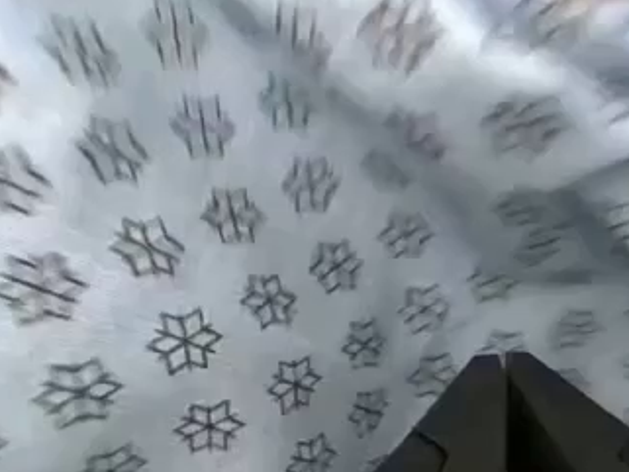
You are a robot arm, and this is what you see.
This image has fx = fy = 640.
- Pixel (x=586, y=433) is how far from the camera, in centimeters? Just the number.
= 6.7
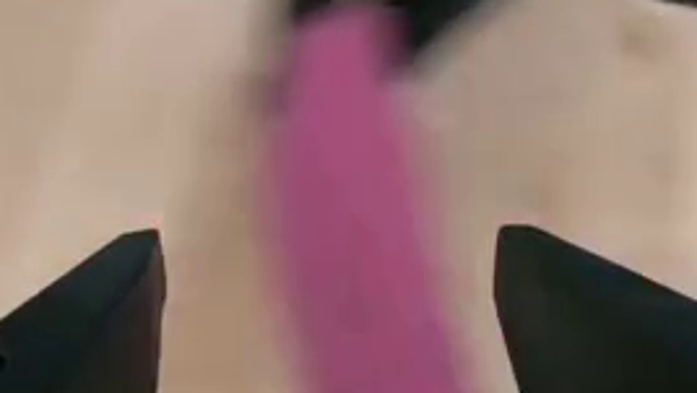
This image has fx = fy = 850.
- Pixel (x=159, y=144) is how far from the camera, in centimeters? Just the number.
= 29.0
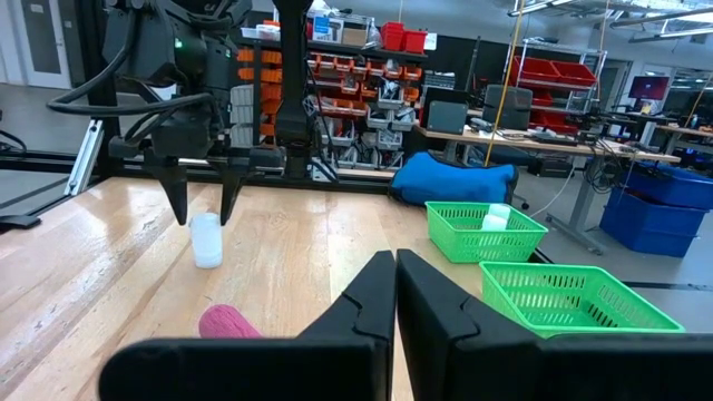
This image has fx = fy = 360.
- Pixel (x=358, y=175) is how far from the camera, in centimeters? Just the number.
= 81.3
